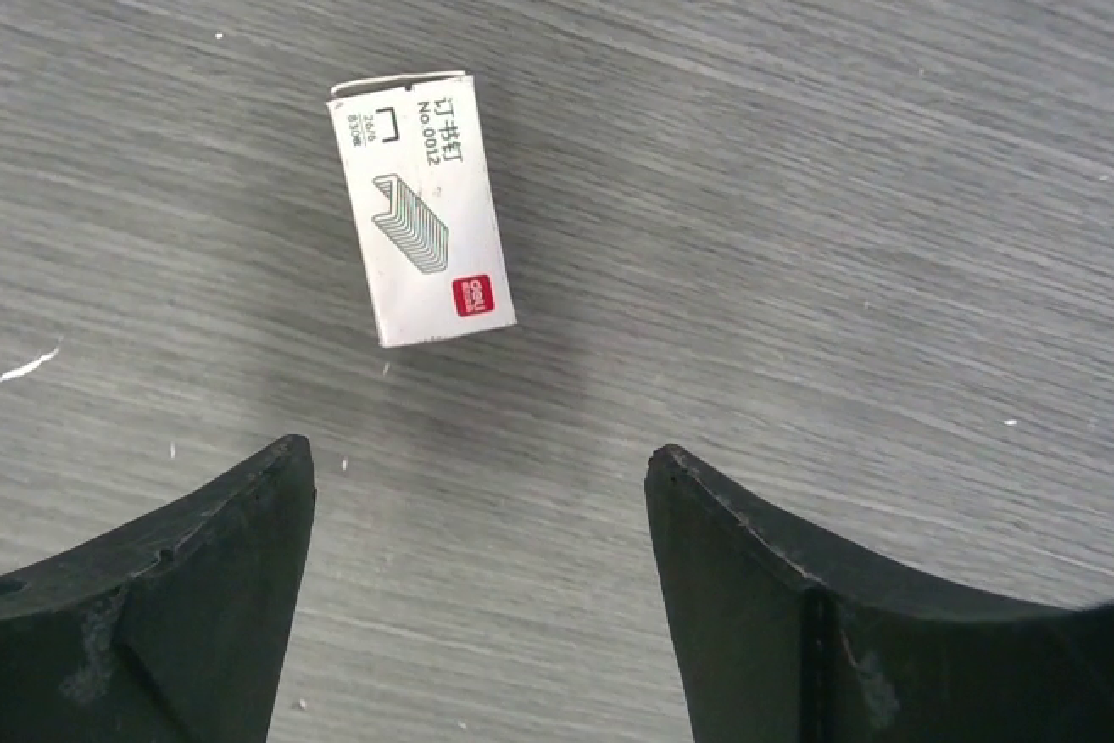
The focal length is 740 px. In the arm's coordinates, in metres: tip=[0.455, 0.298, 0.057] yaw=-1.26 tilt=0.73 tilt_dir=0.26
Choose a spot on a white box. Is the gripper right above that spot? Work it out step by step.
White box: pixel (404, 116)
Going straight down, the gripper lands at: (473, 423)
Gap right in the picture: about -0.014 m
Gap up in the picture: about 0.070 m
Picture right, in the arm's axes = (cos(yaw), sin(yaw)) = (cos(-1.26), sin(-1.26)) = (0.306, -0.952)
Picture up, in the arm's axes = (-sin(yaw), cos(yaw)) = (0.952, 0.306)
Move = gap right * picture right + gap up * picture up = -0.014 * (0.306, -0.952) + 0.070 * (0.952, 0.306) = (0.062, 0.035) m
Target = tip + move = (0.455, 0.298) + (0.062, 0.035) = (0.517, 0.333) m
Length of the move = sqrt(0.062^2 + 0.035^2) = 0.071 m
Lined up (within 0.02 m)? 0.071 >= 0.02, so no
